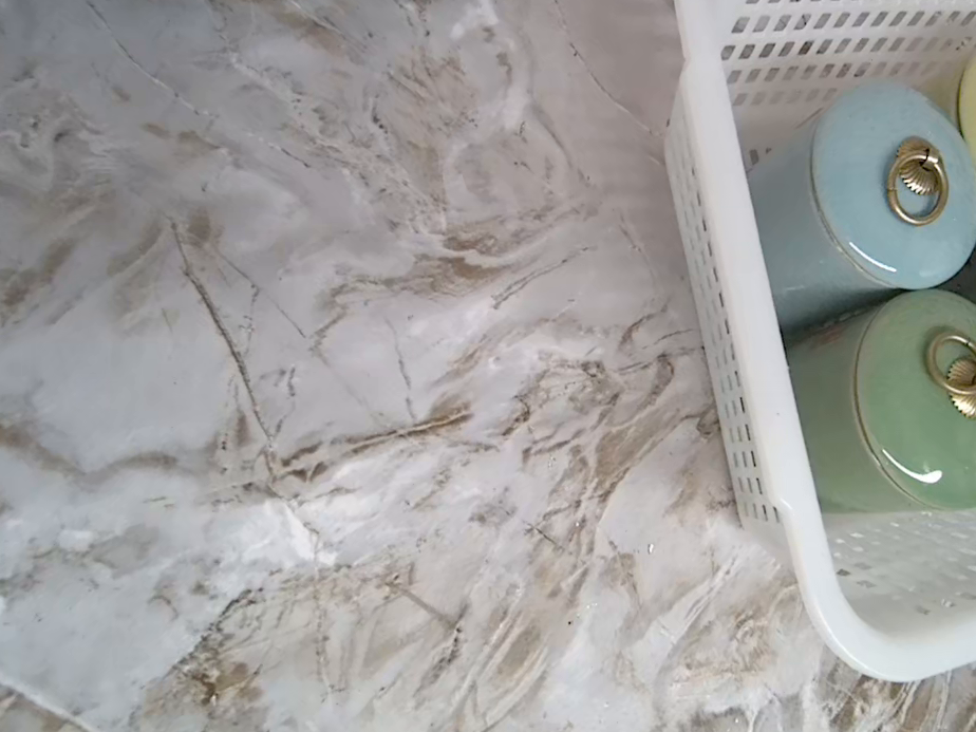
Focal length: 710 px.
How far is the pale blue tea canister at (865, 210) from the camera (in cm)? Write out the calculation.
True span ≈ 7.2 cm
Edge pixels: (830, 104), (893, 294)
Span in the image = sqrt((893 - 830)^2 + (294 - 104)^2) = 200 px
Depth = focal length * true span / span in the image = 710 * 7.2 / 200 = 25.6 cm
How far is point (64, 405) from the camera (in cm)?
26.2
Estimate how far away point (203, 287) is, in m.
0.28
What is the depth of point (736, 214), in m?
0.24
